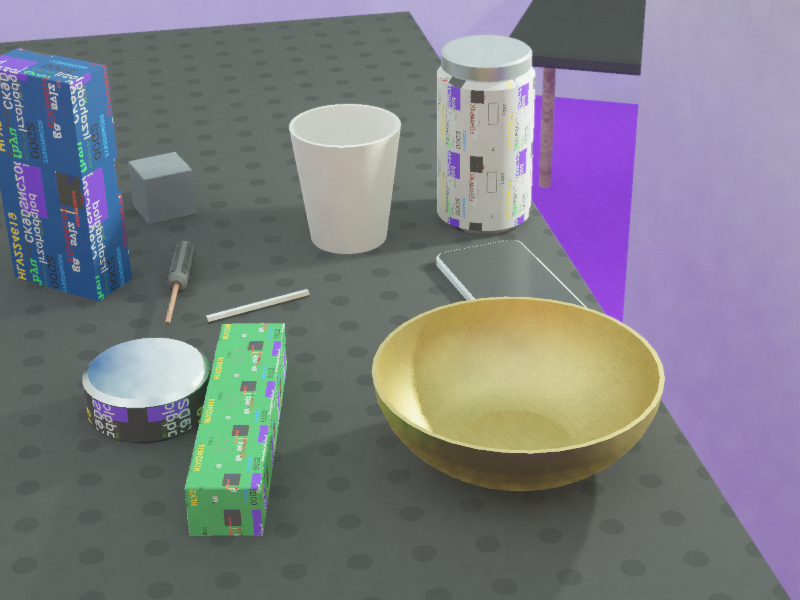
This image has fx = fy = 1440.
How far is the jar seen at (485, 133) from the spot at pixel (499, 399)?
~268 millimetres.

Taking 400 millimetres as the threshold, is the bowl seen at (517, 390) beyond it from the camera?
Yes.

Is the cup seen at (346, 173) nearer the camera than the spot at pixel (499, 399), or is it the reverse?
The spot at pixel (499, 399).

When you look at this photo, can you tell me which of the two, the jar seen at (485, 133) or the spot at pixel (556, 221), is positioned farther away from the camera that took it?
The spot at pixel (556, 221).

If you measured straight from the cup seen at (346, 173) to the bowl seen at (517, 390) with a ruler, what would you get?
~252 millimetres.

Say which is nearer to the lens: the spot at pixel (745, 259) or the spot at pixel (263, 353).
The spot at pixel (263, 353).

How far from the spot at pixel (105, 178) is the spot at pixel (745, 259)?
~774 millimetres.

